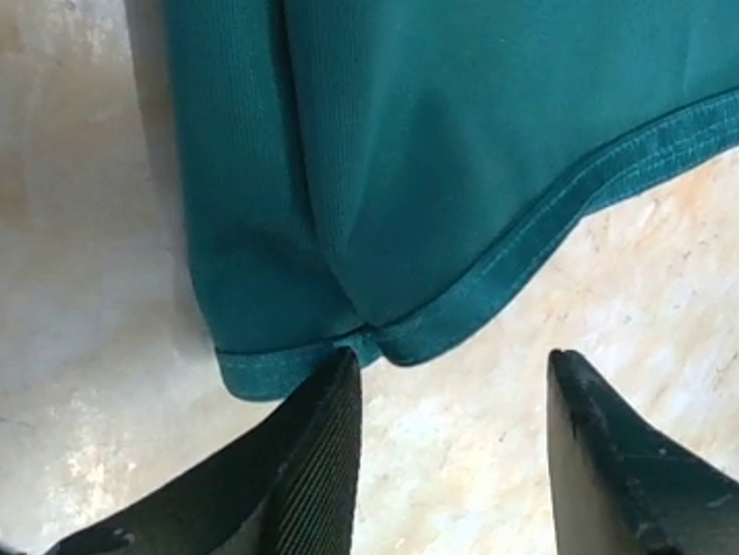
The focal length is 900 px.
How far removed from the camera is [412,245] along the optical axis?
0.162 meters

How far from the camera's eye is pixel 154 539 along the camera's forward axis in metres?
0.075

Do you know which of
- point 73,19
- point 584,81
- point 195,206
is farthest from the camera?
point 584,81

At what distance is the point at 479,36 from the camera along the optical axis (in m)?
0.161

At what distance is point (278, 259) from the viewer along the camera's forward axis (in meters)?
0.149

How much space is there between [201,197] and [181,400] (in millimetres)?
41

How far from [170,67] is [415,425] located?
0.369 ft

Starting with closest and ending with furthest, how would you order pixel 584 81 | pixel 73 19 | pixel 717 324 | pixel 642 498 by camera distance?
pixel 642 498 → pixel 73 19 → pixel 584 81 → pixel 717 324

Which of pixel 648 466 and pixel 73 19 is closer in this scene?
pixel 648 466

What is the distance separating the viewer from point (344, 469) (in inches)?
4.82

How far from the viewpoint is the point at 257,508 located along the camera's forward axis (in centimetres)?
8.4

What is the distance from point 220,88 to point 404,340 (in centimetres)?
6.0

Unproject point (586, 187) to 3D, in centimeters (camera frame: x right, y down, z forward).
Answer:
(4.8, -2.0, 19.2)

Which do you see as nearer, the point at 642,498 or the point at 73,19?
the point at 642,498

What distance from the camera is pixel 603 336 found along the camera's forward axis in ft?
0.828

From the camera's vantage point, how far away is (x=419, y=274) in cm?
16.4

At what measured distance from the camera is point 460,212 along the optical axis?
0.168m

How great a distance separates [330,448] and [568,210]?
0.328 feet

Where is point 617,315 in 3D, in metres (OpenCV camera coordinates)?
(0.072, 0.011, 0.253)

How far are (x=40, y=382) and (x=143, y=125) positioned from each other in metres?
0.043

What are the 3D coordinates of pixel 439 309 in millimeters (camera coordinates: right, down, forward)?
(14, 6, 168)

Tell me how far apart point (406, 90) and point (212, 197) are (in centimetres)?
3.9
